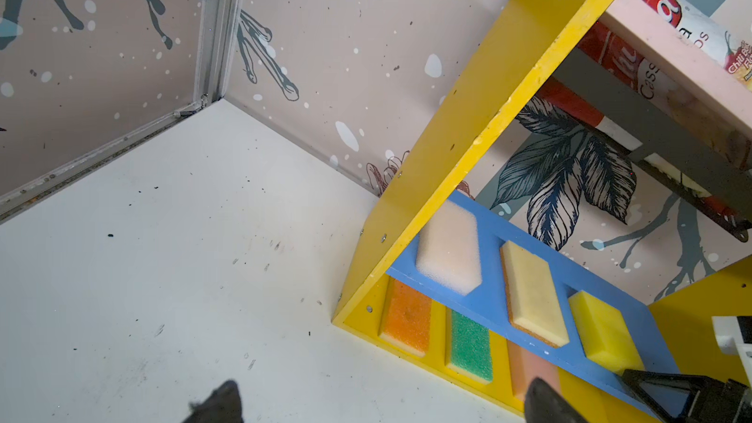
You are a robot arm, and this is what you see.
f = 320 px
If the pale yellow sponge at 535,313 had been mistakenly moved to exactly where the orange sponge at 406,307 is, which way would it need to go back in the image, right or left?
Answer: Right
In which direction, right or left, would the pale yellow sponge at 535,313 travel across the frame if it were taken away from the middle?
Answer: Right
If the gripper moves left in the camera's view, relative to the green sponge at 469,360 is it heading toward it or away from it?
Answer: Away from it
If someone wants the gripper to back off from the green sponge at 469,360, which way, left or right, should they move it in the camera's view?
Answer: Left
